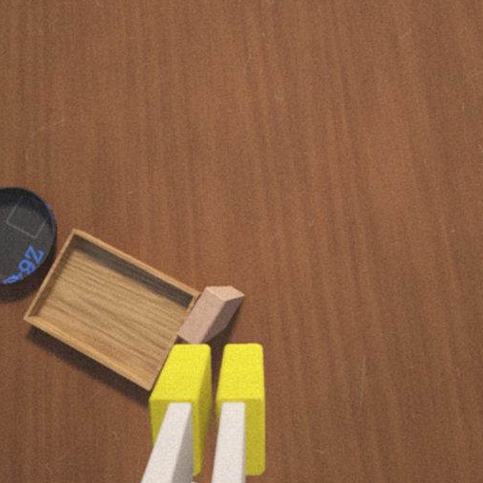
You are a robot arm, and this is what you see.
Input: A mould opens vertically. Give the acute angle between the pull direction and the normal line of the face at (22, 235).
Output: approximately 0 deg
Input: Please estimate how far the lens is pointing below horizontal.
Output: approximately 81 deg
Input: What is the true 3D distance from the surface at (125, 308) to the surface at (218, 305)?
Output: approximately 11 cm
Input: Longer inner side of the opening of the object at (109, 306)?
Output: approximately 10 cm
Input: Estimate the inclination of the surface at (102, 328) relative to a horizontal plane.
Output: approximately 0 deg
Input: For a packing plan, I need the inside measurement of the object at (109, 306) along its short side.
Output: approximately 6 cm
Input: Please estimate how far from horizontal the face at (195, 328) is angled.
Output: approximately 0 deg
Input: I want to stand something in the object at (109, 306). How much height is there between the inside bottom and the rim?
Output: approximately 1 cm
